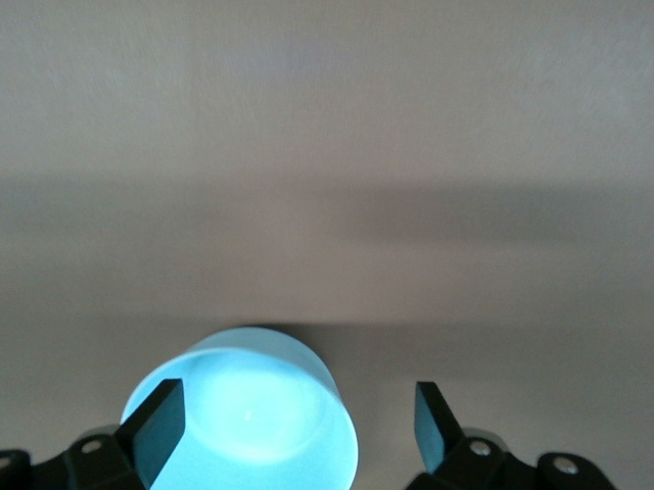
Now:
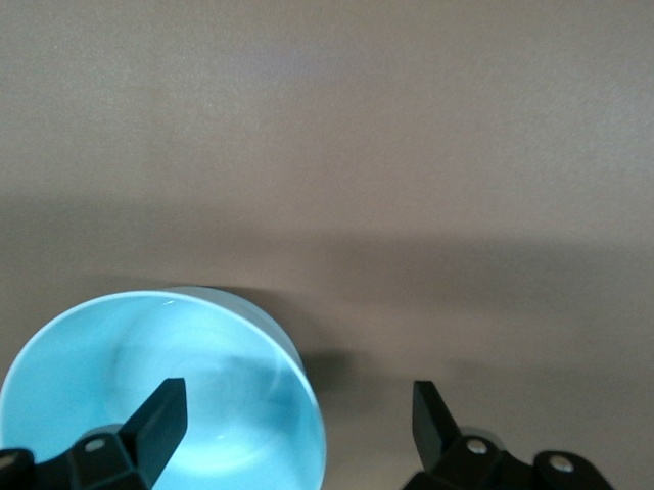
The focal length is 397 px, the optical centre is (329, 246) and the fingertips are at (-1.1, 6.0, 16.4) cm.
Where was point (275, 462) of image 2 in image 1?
[317, 453]
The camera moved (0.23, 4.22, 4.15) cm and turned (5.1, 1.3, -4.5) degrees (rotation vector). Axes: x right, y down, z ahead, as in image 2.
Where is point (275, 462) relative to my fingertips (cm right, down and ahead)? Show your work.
In image 1: (317, 453)
Lens distortion: small
Without the rotation = (317, 453) rotated by (-5.1, -1.3, 4.5) degrees = (289, 499)
Shift in y = 499 − 462 = 37 px
Pixels from centre = 499 − 246 = 253 px
Depth = (focal length × move down − pixels from centre × move ahead) ÷ shift = (397 × 4.22 − 253 × 4.15) ÷ 37 = (1675.34 − 1049.95) ÷ 37 = 625.39 ÷ 37 = 16.9 cm
Right of the camera ≈ -2.3 cm
Down from the camera ≈ 9.3 cm
From the fingertips = (right, down, depth) − fingertips = (-2.3, 9.3, 16.9) − (-1.1, 6.0, 16.4) = (-1.2, 3.3, 0.5) cm
Would closing now pinch that exact spot? no
